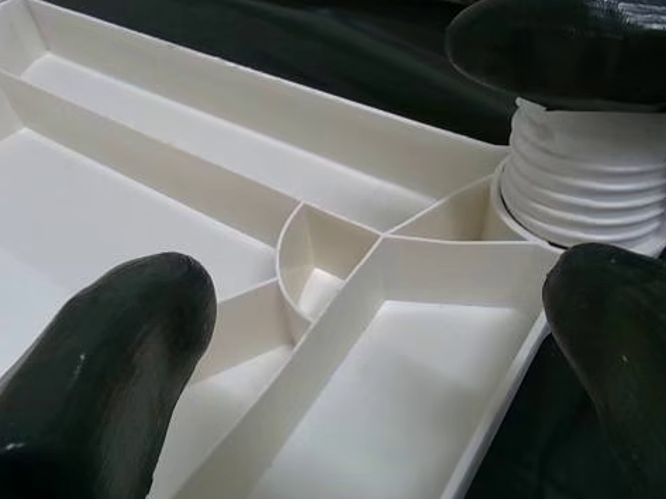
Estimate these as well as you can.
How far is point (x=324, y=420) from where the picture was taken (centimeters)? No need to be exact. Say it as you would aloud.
Seventeen centimetres
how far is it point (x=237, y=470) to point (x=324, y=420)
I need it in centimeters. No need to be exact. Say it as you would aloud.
Three centimetres
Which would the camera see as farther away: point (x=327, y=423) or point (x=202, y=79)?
Point (x=202, y=79)
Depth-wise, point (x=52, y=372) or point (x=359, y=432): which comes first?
Point (x=52, y=372)
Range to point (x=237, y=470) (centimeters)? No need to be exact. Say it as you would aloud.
Sixteen centimetres
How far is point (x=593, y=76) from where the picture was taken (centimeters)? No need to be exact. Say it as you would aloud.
Eleven centimetres
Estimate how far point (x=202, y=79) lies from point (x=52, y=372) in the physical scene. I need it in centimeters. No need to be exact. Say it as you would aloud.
Twenty-three centimetres
